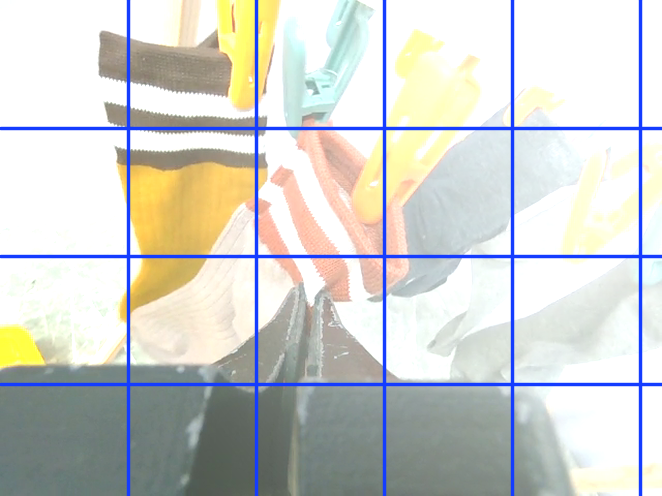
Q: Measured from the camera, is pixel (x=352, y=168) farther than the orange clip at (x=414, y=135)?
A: yes
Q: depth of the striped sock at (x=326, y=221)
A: about 14.2 cm
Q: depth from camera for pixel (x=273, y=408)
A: about 5.1 cm
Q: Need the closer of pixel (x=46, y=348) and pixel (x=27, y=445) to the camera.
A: pixel (x=27, y=445)
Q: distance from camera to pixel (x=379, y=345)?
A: about 59.9 cm
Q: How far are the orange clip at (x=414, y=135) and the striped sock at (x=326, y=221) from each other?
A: about 4.1 cm
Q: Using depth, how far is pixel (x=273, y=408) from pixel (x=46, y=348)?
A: about 50.0 cm
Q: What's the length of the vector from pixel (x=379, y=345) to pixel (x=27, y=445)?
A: about 59.1 cm
